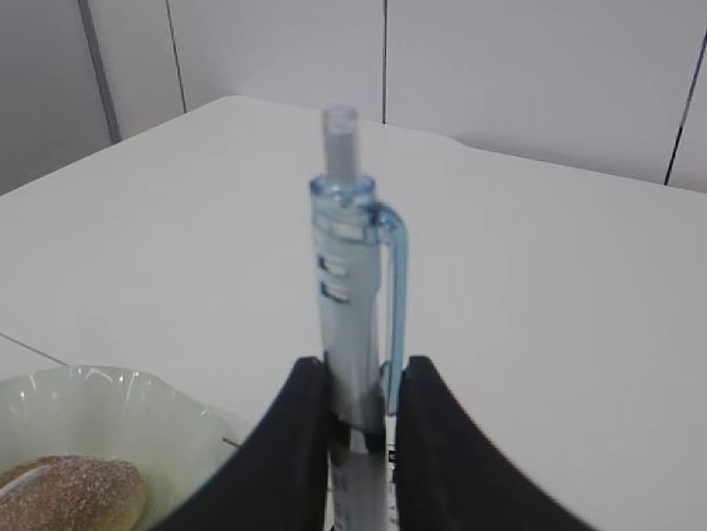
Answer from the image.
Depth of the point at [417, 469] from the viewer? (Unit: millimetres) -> 90 mm
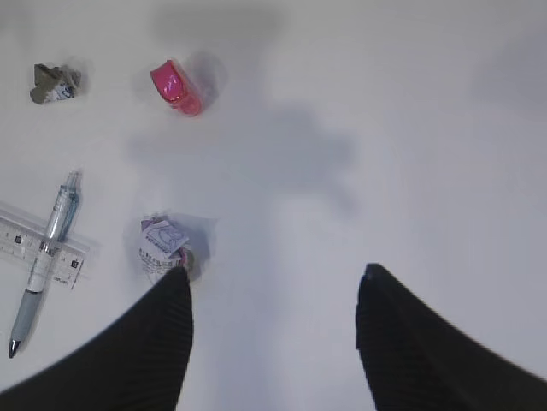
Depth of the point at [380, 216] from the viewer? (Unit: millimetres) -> 306 mm
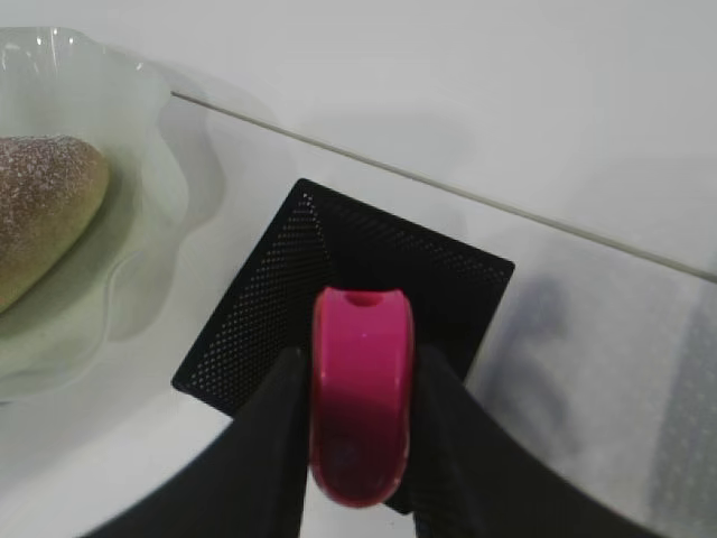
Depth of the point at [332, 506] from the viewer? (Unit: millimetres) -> 233 mm
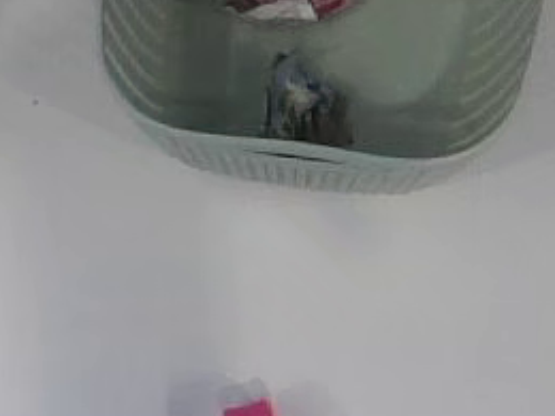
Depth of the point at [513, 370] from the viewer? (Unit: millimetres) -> 425 mm
